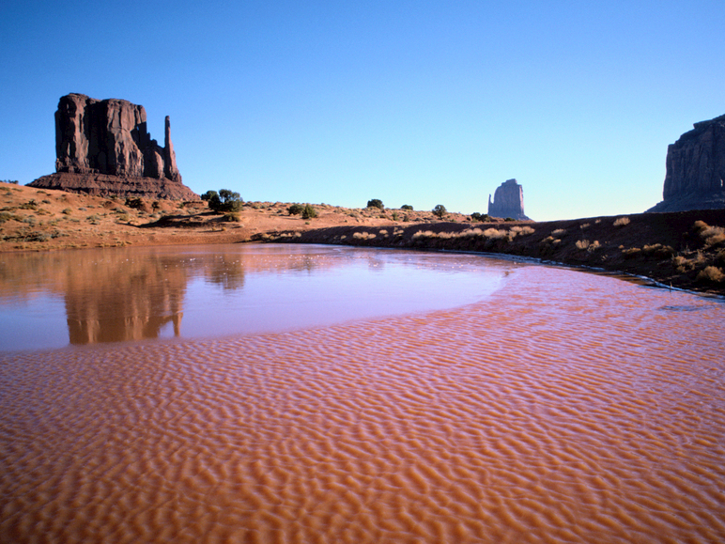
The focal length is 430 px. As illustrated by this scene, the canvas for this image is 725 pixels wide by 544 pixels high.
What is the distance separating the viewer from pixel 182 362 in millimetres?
7889

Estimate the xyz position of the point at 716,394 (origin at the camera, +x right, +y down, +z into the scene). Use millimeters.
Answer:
(4965, 1713, 5455)

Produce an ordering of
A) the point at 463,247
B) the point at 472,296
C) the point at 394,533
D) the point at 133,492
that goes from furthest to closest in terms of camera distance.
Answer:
the point at 463,247
the point at 472,296
the point at 133,492
the point at 394,533

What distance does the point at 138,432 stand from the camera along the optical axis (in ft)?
17.1

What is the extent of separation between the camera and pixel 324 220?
63169 mm

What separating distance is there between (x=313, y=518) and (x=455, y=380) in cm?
336

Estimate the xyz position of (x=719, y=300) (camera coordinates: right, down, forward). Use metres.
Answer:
(10.99, 0.86, 12.04)

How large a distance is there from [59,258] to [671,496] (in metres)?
36.4

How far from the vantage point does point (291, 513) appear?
3.68 meters

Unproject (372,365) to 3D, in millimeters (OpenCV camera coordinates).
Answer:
(200, 1602, 7260)

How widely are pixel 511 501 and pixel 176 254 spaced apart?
3568 cm

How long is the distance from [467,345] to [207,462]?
17.1 feet

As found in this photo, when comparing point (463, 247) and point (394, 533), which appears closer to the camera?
point (394, 533)

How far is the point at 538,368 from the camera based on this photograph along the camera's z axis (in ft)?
22.2

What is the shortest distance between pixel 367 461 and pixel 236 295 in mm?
11562

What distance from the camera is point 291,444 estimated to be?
15.7 feet

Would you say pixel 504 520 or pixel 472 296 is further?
pixel 472 296

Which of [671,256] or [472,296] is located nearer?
[472,296]

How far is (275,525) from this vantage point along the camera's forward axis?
354 centimetres

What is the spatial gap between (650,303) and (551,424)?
9.23m

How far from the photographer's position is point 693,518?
3223mm

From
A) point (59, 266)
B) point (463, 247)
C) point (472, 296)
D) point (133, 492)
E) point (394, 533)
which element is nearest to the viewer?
point (394, 533)

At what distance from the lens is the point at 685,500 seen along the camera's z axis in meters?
3.43
